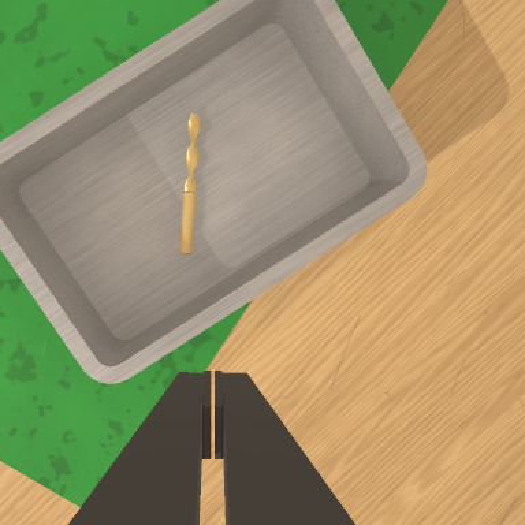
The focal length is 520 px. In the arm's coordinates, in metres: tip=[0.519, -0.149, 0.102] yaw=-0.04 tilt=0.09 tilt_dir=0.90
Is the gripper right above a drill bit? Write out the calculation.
Drill bit: pixel (189, 187)
Going straight down, the gripper lands at: (201, 322)
Offset right in the image: about -0.004 m
Offset up in the image: about 0.058 m
Image right, in the arm's axes = (cos(yaw), sin(yaw)) = (cos(-0.04), sin(-0.04)) = (0.999, -0.040)
Image up, in the arm's axes = (-sin(yaw), cos(yaw)) = (0.040, 0.999)
Move = offset right * image right + offset up * image up = -0.004 * (0.999, -0.040) + 0.058 * (0.040, 0.999) = (-0.002, 0.058) m
Goal = tip + move = (0.519, -0.149) + (-0.002, 0.058) = (0.517, -0.091) m
Distance to move = sqrt((-0.002)^2 + 0.058^2) = 0.058 m
Lined up (within 0.02 m)? 0.058 >= 0.02, so no
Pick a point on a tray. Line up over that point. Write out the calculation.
Tray: pixel (253, 178)
Going straight down, the gripper lands at: (201, 322)
Offset right in the image: about 0.028 m
Offset up in the image: about 0.062 m
Image right, in the arm's axes = (cos(yaw), sin(yaw)) = (cos(-0.04), sin(-0.04)) = (0.999, -0.040)
Image up, in the arm's axes = (-sin(yaw), cos(yaw)) = (0.040, 0.999)
Move = offset right * image right + offset up * image up = 0.028 * (0.999, -0.040) + 0.062 * (0.040, 0.999) = (0.030, 0.061) m
Goal = tip + move = (0.519, -0.149) + (0.030, 0.061) = (0.549, -0.088) m
Distance to move = sqrt(0.030^2 + 0.061^2) = 0.068 m
Lined up before the move (within 0.02 m)? 0.068 >= 0.02, so no
